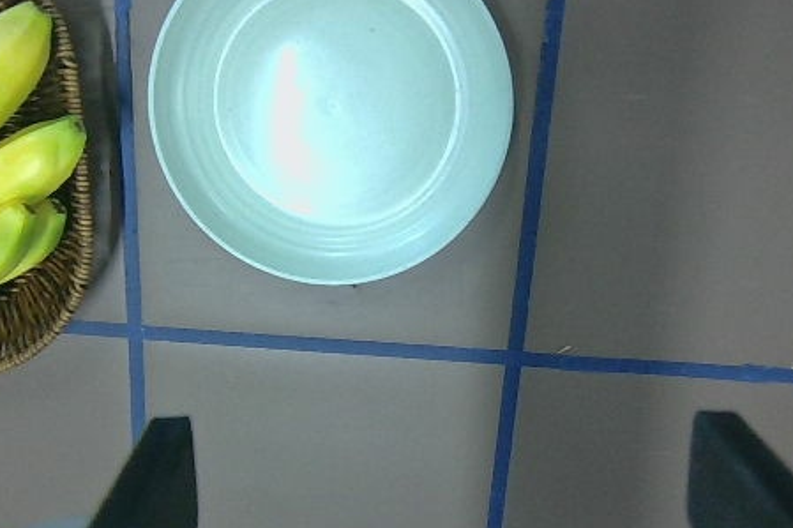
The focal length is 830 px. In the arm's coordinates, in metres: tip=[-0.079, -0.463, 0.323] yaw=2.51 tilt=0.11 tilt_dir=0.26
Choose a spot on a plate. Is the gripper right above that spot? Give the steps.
Plate: at (329, 82)
Where the gripper would land: (451, 140)
Offset right in the image ~ -0.067 m
Offset up in the image ~ 0.033 m
Image right, in the arm's axes = (cos(yaw), sin(yaw)) = (cos(2.51), sin(2.51)) = (-0.807, 0.590)
Image up, in the arm's axes = (-sin(yaw), cos(yaw)) = (-0.590, -0.807)
Move = offset right * image right + offset up * image up = -0.067 * (-0.807, 0.590) + 0.033 * (-0.590, -0.807) = (0.035, -0.066) m
New position = tip + move = (-0.079, -0.463) + (0.035, -0.066) = (-0.044, -0.529) m
Length of the move = sqrt(0.035**2 + (-0.066)**2) = 0.075 m
Lined up (within 0.02 m)? 0.075 >= 0.02, so no
